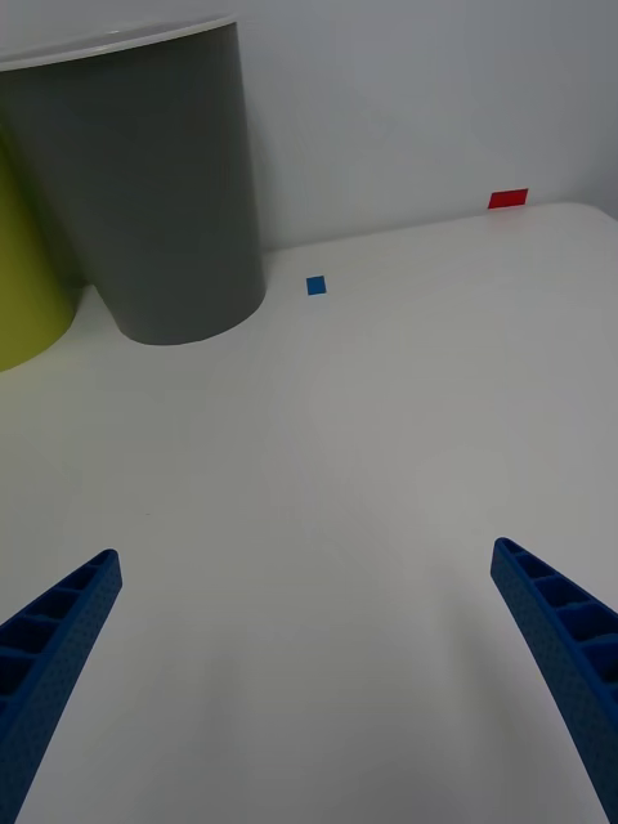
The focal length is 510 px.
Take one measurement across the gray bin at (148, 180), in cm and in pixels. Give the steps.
True span ≈ 29.4 cm
Opposite edges: (114, 33), (148, 344)
Span in the image = √((148 - 114)² + (344 - 33)²) = 313 px
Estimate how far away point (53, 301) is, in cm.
53.4
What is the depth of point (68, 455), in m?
0.405
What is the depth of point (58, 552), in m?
0.338
